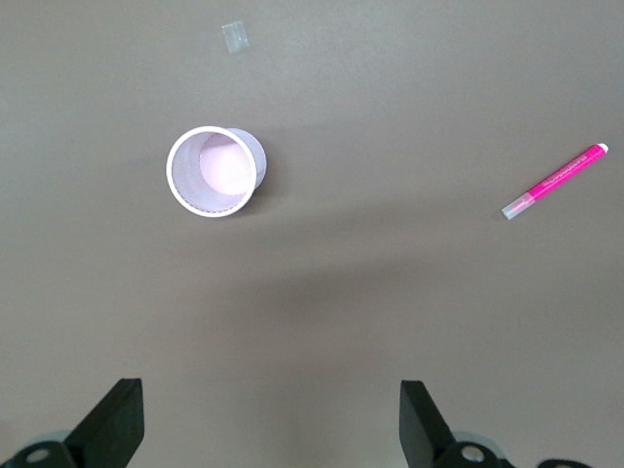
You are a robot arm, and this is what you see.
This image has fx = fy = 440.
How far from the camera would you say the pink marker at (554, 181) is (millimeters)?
508 mm
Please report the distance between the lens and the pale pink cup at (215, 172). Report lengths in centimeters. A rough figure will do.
52 cm
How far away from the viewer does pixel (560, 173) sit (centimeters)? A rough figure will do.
51 cm
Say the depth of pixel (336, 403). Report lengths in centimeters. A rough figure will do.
60 cm
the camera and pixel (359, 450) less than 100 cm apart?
yes
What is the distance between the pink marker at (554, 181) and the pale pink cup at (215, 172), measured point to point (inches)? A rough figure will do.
16 in
